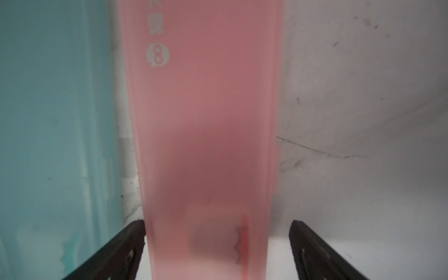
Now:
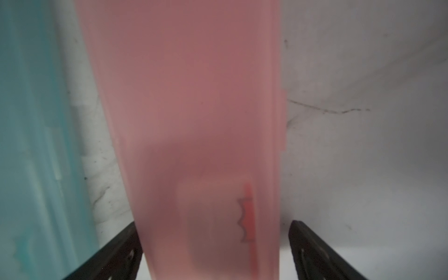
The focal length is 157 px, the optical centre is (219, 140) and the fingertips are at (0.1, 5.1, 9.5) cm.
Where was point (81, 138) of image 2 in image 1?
[123, 163]
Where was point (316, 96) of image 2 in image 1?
[321, 143]
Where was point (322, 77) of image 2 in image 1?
[327, 128]
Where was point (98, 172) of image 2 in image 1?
[132, 191]
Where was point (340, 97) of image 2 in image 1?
[342, 144]
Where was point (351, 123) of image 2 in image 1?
[351, 166]
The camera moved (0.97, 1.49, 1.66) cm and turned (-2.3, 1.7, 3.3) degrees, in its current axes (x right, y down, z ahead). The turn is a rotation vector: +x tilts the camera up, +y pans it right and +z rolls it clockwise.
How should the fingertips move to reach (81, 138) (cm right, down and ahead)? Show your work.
In image 1: (123, 163)
Lens distortion: small
Corrected for the turn = (123, 163) rotated by (2.3, -1.7, -3.3) degrees = (118, 163)
Parallax in x = 118 - 81 = 37 px
Pixels from centre = 118 - 219 = -101 px
Depth = (focal length * move right - pixels from centre * move ahead) / parallax = (157 * 0.97 - (-101) * 1.66) / 37 = (152.29 - (-167.66)) / 37 = 319.95 / 37 = 8.6 cm
Right of the camera = (x - centre x) * depth / focal length = (81 - 219) * 8.6 / 157 = -7.6 cm
Down from the camera = (y - centre y) * depth / focal length = (138 - 140) * 8.6 / 157 = -0.1 cm
From the fingertips = (right, down, depth) - fingertips = (-7.6, -0.1, 8.6) - (0.1, 5.1, 9.5) = (-7.7, -5.2, -0.9) cm
Between the fingers? no
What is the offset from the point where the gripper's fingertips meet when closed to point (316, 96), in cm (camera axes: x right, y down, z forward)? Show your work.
In image 1: (321, 143)
Lens distortion: small, but non-square pixels can throw off triangulation
Depth: about 7.9 cm
Right of the camera: about 4.9 cm
Down from the camera: about -2.0 cm
From the fingertips = (right, down, depth) - fingertips = (4.9, -2.0, 7.9) - (0.1, 5.1, 9.5) = (4.8, -7.1, -1.6) cm
Between the fingers? no
